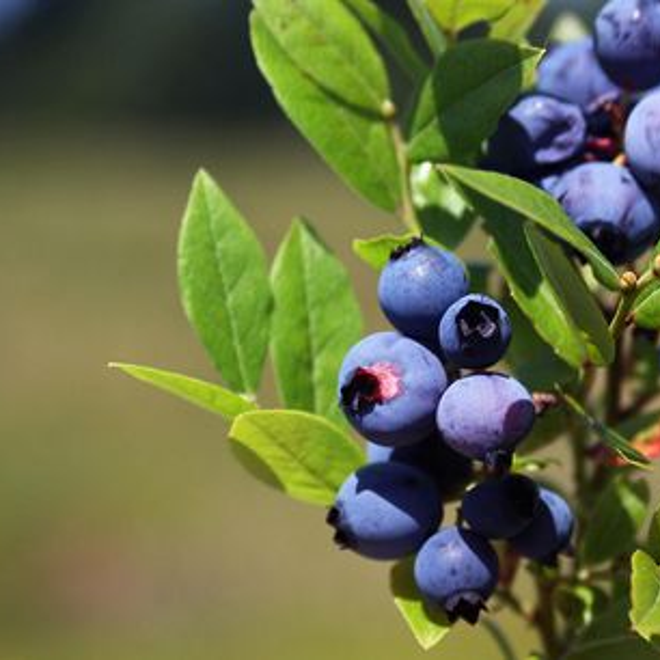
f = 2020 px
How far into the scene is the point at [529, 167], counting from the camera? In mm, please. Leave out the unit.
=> 235
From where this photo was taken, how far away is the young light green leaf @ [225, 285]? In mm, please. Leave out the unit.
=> 240
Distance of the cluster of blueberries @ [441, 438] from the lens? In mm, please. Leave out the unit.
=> 222
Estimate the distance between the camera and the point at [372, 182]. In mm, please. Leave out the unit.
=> 246
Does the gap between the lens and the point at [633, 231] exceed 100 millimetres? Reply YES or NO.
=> YES
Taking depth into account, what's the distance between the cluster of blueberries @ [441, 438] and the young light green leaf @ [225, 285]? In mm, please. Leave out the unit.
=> 36
